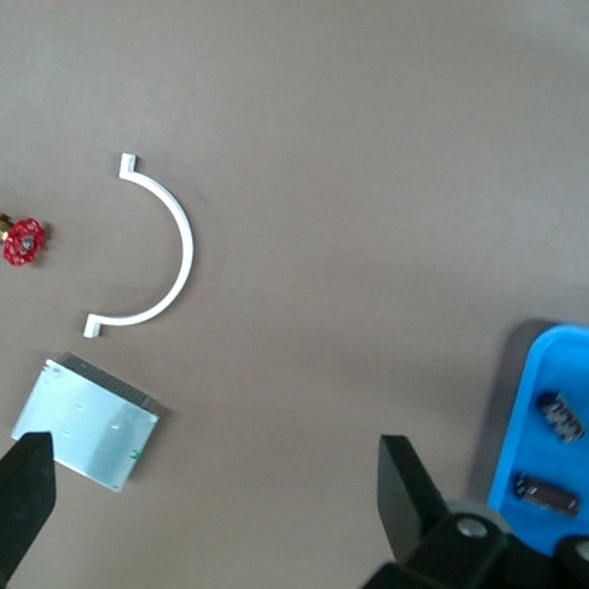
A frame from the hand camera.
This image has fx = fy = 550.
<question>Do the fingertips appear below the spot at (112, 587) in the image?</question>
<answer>no</answer>
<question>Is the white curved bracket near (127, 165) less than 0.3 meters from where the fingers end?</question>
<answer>no</answer>
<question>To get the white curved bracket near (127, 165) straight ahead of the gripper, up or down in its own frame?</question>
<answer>up</answer>
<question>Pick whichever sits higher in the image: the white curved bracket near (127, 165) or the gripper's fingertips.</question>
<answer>the white curved bracket near (127, 165)</answer>
